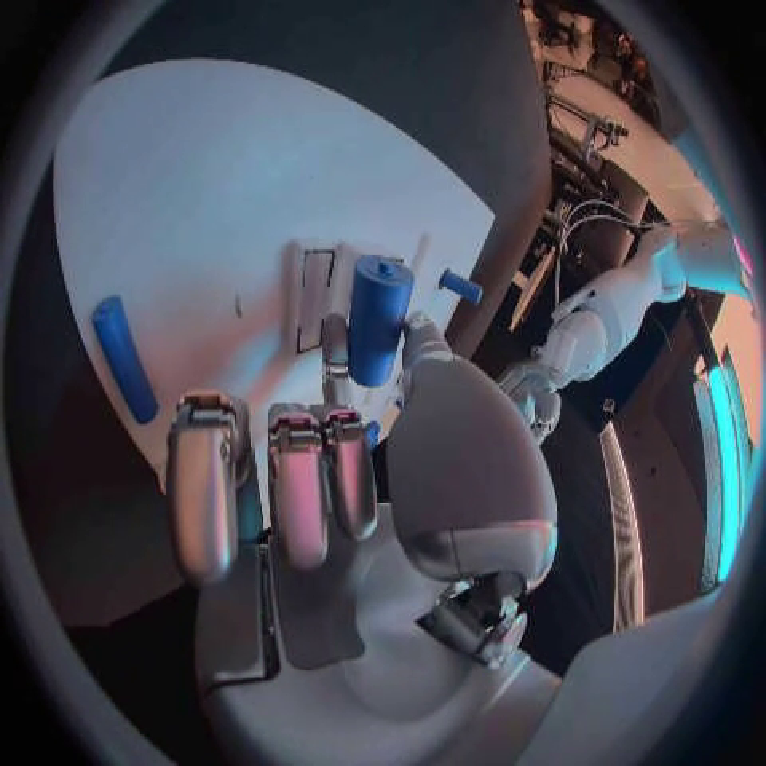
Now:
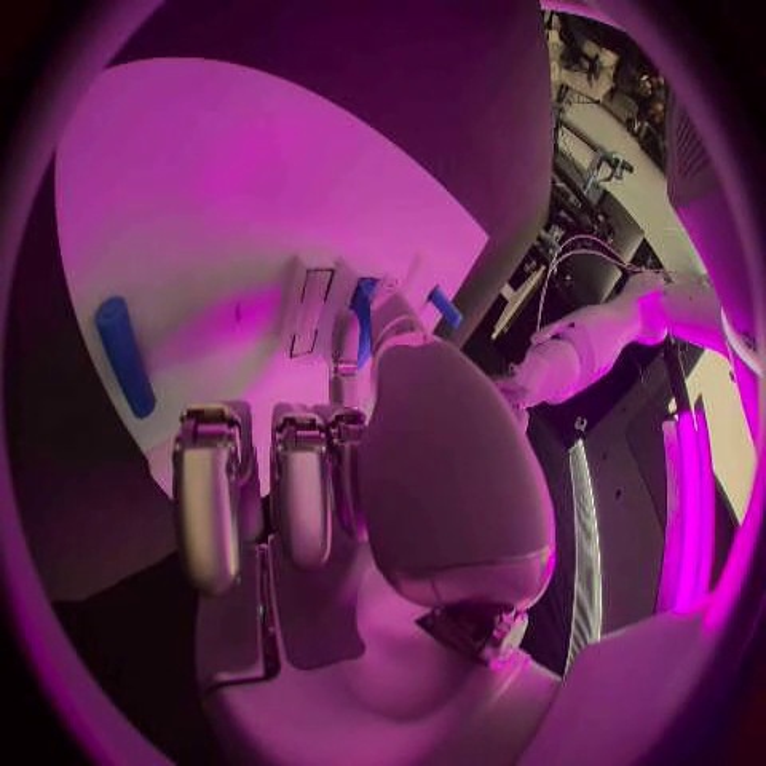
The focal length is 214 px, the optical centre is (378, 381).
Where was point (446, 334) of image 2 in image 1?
[464, 323]
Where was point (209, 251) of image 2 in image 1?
[203, 241]
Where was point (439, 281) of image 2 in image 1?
[449, 264]
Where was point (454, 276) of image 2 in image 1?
[465, 258]
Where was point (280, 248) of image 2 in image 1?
[276, 233]
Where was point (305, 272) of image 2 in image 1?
[304, 254]
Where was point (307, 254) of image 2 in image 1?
[307, 242]
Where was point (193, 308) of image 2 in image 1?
[191, 304]
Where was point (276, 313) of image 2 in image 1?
[279, 305]
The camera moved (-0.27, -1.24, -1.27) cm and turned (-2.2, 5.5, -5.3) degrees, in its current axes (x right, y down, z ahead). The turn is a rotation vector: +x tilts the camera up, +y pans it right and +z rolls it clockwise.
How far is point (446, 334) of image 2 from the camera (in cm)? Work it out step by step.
In image 1: (464, 323)
Lens distortion: too large to triangulate
Depth ≈ 42.8 cm
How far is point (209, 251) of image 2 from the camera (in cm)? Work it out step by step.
In image 1: (203, 241)
Lens distortion: too large to triangulate
Depth ≈ 7.0 cm
